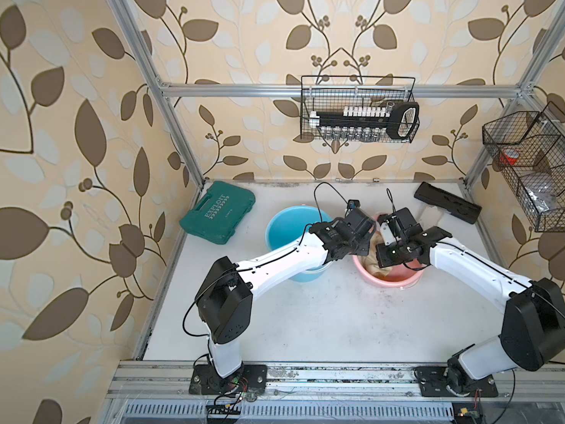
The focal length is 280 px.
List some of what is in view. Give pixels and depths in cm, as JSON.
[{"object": "clear plastic bag in basket", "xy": [543, 197], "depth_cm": 73.6}, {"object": "black socket set holder", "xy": [397, 121], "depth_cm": 84.6}, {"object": "green tool case", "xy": [217, 215], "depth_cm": 104.4}, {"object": "aluminium base rail", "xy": [125, 380], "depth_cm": 76.7}, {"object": "red tape roll", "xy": [509, 158], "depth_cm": 82.3}, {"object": "black plastic tray", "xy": [468, 212], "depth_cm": 109.3}]
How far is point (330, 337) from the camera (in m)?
0.828
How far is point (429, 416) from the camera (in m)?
0.706
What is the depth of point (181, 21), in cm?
80.0
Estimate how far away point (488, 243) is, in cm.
106.2
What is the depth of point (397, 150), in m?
1.138
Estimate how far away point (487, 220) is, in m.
1.158
